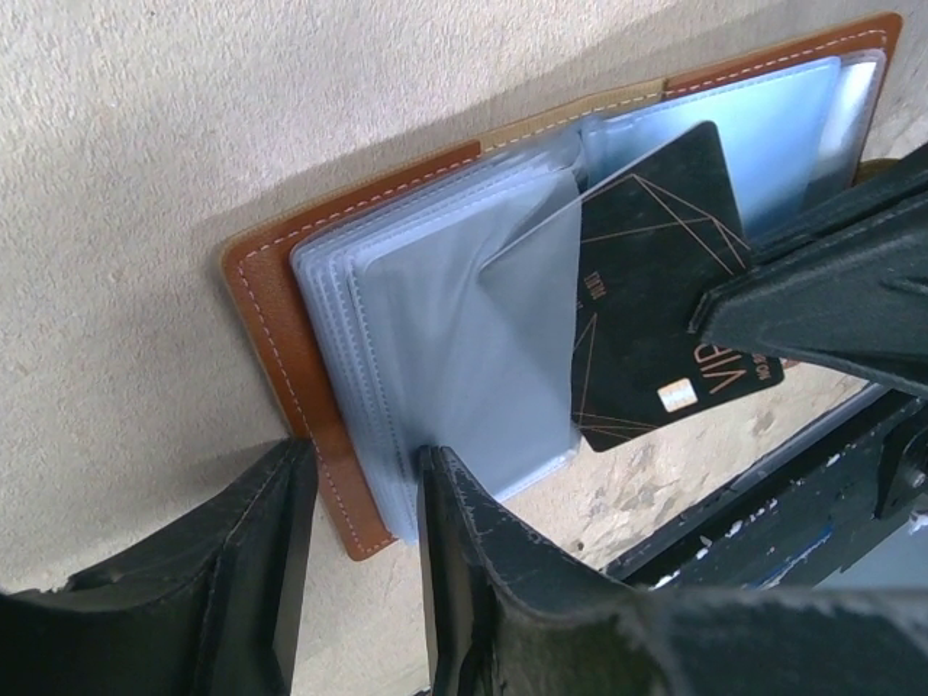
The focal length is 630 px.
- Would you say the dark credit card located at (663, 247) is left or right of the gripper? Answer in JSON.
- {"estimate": "right"}
